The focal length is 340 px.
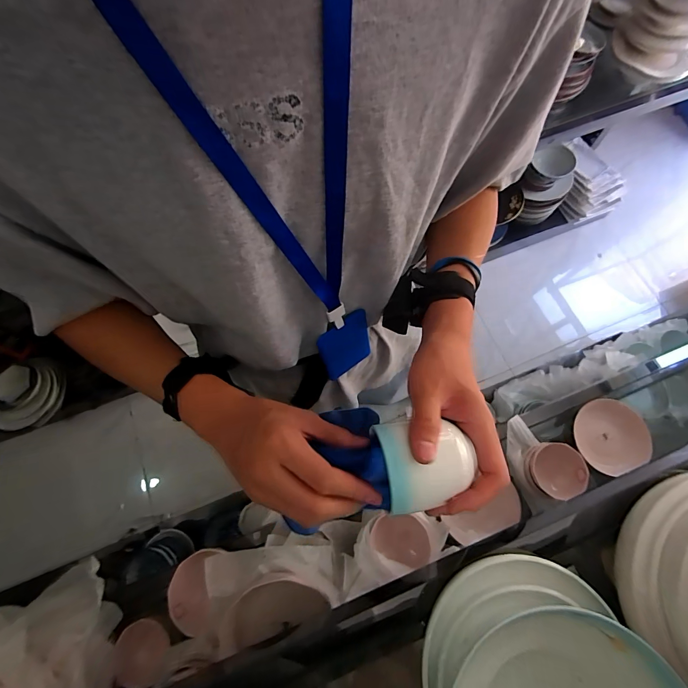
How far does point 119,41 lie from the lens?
0.151m

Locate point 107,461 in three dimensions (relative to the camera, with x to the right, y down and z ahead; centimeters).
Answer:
(-94.8, 47.1, 134.5)

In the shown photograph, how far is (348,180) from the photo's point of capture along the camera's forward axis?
0.777ft

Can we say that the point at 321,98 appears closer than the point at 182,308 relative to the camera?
Yes

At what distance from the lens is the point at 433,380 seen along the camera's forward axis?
28.2 centimetres

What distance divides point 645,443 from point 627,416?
0.218ft

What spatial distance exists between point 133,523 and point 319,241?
5.232ft

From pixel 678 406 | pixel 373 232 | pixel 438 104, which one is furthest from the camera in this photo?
pixel 678 406

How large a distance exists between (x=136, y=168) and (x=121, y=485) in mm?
1624

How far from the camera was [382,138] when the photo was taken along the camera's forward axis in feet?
0.714

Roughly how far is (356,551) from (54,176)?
664 mm

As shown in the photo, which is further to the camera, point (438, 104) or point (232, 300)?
point (232, 300)

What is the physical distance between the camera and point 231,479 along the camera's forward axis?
4.804 ft

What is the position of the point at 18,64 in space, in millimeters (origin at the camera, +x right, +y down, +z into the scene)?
(-148, -127, 152)

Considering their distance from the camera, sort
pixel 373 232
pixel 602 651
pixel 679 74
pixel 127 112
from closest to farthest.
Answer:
1. pixel 127 112
2. pixel 373 232
3. pixel 602 651
4. pixel 679 74

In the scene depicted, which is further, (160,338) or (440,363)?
(160,338)

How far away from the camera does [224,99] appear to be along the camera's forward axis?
176 mm

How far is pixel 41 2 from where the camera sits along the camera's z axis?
13.9 cm

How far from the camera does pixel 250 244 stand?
24.7 cm

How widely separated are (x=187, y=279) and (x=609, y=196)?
1896mm

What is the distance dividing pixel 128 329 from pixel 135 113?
0.240 metres

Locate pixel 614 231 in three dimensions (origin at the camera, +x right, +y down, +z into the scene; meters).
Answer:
(1.466, -0.610, 1.816)

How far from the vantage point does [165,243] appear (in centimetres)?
24.6
